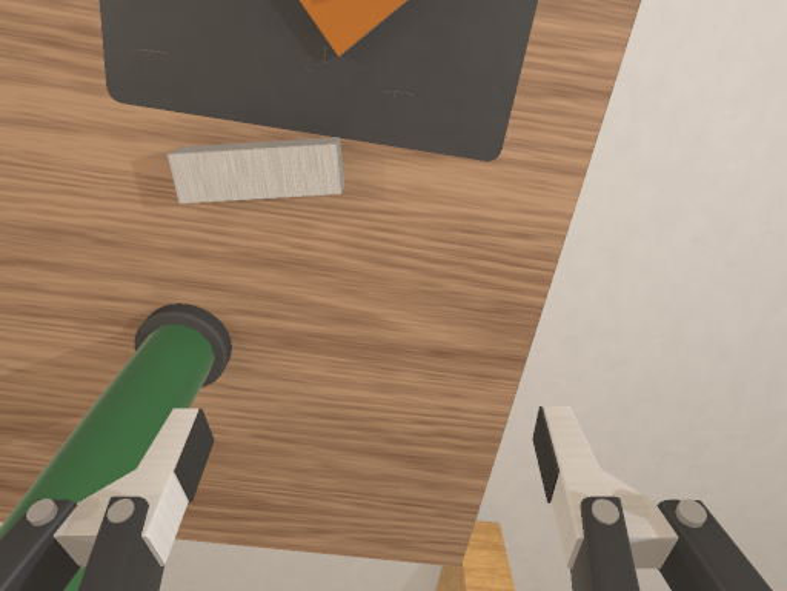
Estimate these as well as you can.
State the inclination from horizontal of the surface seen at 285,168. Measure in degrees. around 0 degrees
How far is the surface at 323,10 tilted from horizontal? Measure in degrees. around 0 degrees
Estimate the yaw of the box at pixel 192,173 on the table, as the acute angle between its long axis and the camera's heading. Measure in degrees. around 87 degrees
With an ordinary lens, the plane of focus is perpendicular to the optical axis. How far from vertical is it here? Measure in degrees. around 64 degrees
